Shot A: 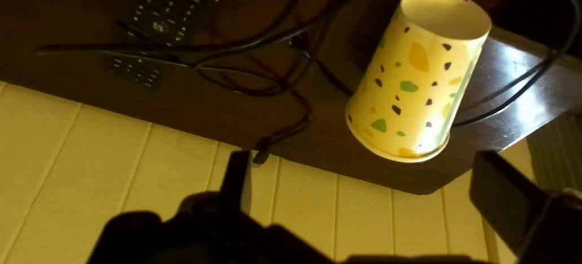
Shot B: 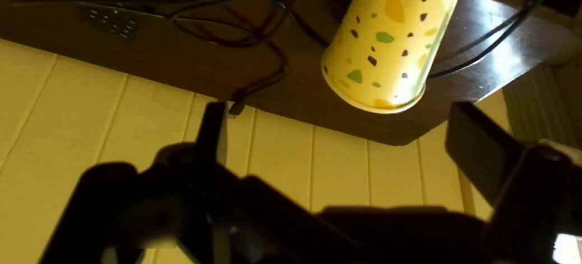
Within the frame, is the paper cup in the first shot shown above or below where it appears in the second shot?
below

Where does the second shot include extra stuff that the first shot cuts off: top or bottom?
bottom

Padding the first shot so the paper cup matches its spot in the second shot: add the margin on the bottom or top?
bottom

